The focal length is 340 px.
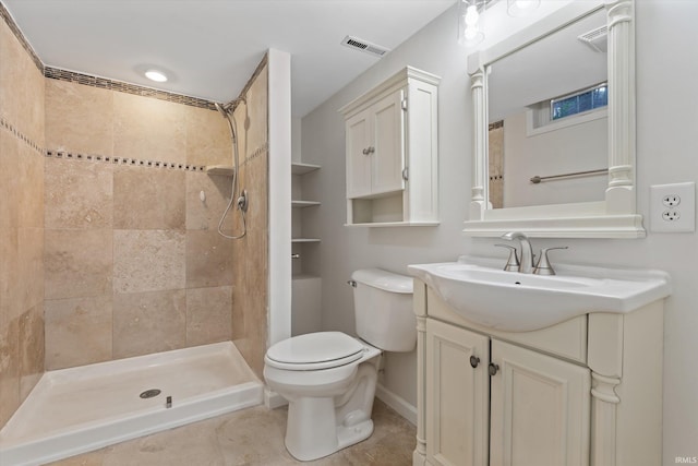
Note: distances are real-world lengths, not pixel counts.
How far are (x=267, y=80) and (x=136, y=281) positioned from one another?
1.73m

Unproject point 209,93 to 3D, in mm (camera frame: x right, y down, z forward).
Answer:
(-1078, -1082, 2598)

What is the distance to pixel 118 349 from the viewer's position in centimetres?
241

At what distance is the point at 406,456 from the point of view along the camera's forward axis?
1.55m

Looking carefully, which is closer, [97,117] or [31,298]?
[31,298]

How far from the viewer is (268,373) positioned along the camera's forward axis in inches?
60.7

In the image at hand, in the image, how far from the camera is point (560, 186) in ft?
3.86

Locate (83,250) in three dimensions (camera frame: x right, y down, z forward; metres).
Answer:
(-1.81, 0.12, 2.29)

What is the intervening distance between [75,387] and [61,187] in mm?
1305

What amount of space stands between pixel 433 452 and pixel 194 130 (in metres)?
2.67

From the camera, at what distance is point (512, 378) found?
100cm

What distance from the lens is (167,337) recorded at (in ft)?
8.47

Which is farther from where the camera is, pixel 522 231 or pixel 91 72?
pixel 91 72

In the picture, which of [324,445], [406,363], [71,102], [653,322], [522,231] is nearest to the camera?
[653,322]

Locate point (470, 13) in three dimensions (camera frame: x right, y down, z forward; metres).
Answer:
(0.50, -0.90, 1.37)

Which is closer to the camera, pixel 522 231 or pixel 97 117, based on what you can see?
pixel 522 231

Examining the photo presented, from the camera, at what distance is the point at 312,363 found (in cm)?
147

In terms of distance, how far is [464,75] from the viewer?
1521 mm

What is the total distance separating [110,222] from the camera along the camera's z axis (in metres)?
2.37

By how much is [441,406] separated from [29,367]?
2.29m

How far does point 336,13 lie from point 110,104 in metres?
1.79

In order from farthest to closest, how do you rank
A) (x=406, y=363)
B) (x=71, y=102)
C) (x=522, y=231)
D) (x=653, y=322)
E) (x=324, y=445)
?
(x=71, y=102)
(x=406, y=363)
(x=324, y=445)
(x=522, y=231)
(x=653, y=322)

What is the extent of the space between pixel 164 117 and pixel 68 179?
772 millimetres
